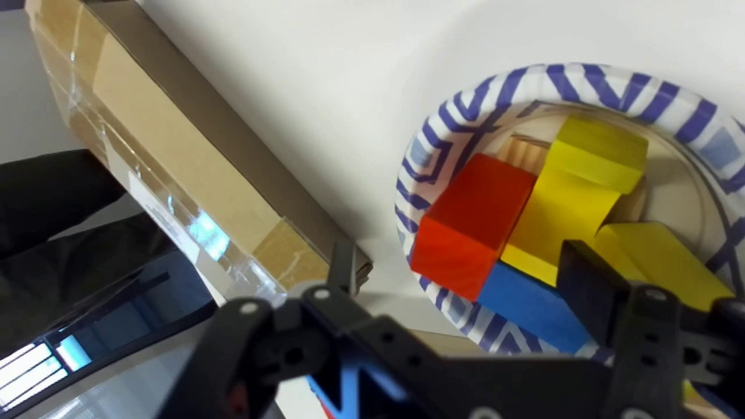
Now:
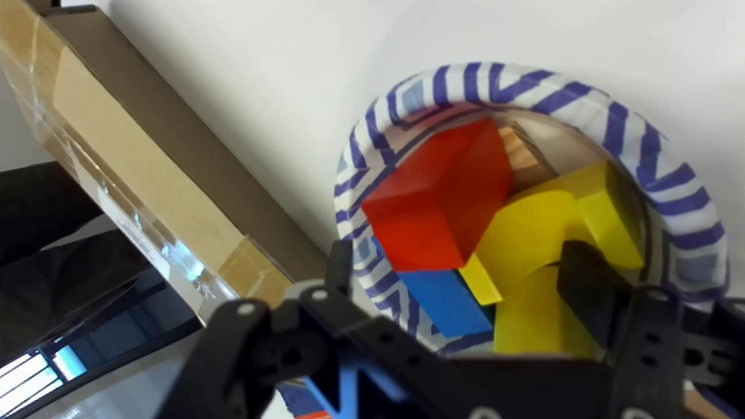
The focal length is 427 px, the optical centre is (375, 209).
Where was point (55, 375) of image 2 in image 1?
[57, 365]
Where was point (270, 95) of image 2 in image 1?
[303, 83]
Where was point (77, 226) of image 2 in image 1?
[85, 215]
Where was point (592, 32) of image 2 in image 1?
[630, 22]
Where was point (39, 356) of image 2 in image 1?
[43, 345]
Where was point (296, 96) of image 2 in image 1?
[330, 84]
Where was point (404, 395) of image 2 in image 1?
on the gripper
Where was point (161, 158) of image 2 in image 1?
[201, 142]
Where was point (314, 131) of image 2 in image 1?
[346, 118]
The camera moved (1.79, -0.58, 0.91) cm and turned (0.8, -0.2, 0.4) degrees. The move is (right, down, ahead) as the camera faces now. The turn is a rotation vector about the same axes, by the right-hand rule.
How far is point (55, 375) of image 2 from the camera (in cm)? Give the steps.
In image 1: (57, 365)
Lens distortion: small
Without the rotation = (57, 365) rotated by (-0.8, 0.2, -0.4) degrees = (59, 374)
Shift in x = 59 - 55 = 4 px, too small to triangulate
Estimated depth ≈ 280.2 cm
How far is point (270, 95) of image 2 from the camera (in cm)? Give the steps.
In image 1: (303, 83)
Lens distortion: small
Without the rotation = (303, 83) rotated by (-0.8, 0.2, -0.4) degrees = (304, 90)
Shift in x = 304 - 270 = 34 px
Pixels from centre = 304 - 375 = -71 px
Depth = (focal length · move right - pixels from centre · move ahead) / shift = (427 · 1.79 - (-71) · 0.91) / 34 = (764.33 - (-64.61)) / 34 = 828.94 / 34 = 24.4 cm
